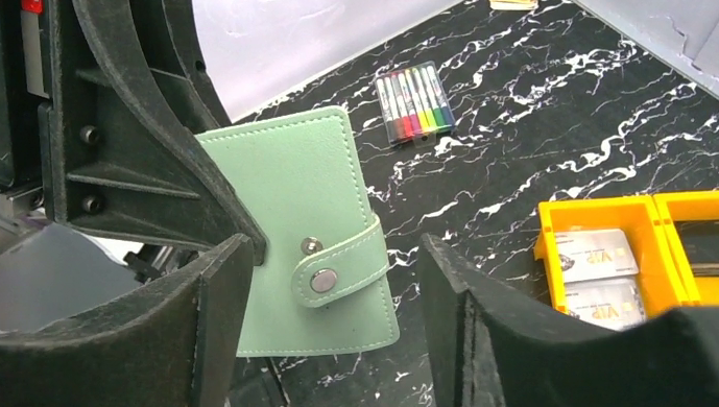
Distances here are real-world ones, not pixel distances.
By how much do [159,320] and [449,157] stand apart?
61.5 cm

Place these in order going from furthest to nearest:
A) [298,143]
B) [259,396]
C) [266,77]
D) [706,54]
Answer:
[266,77] → [706,54] → [259,396] → [298,143]

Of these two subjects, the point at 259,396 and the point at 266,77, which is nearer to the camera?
the point at 259,396

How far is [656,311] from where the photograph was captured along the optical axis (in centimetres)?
48.2

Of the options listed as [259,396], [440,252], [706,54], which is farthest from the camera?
[706,54]

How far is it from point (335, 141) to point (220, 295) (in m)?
0.074

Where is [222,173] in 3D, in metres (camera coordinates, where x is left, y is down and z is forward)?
(0.054, -0.012, 0.177)

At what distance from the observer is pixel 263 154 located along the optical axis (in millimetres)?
171

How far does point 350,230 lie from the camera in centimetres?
17.5

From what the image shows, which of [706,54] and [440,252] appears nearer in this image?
[440,252]

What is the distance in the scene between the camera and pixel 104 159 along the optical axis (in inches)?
6.89

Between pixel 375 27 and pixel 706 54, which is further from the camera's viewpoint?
pixel 375 27

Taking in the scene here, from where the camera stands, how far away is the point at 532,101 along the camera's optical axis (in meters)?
0.684

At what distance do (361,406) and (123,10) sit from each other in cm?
48.2

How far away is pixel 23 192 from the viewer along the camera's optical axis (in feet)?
0.545

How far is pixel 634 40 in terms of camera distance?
2.306ft

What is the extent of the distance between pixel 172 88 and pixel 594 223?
0.508 meters

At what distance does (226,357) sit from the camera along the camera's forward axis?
11.6cm

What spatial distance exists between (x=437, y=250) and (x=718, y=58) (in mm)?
718

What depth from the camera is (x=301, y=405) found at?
1.759 ft

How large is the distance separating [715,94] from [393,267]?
513 millimetres

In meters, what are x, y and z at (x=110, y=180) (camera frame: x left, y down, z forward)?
(0.095, -0.009, 0.170)

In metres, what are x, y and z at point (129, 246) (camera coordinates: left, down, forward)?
(0.257, 0.048, 0.503)
